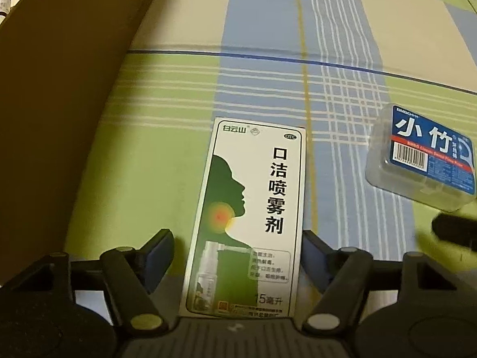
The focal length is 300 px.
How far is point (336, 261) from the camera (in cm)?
10.3
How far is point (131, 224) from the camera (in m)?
0.18
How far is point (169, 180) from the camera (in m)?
0.19
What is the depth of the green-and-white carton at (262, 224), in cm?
14.4
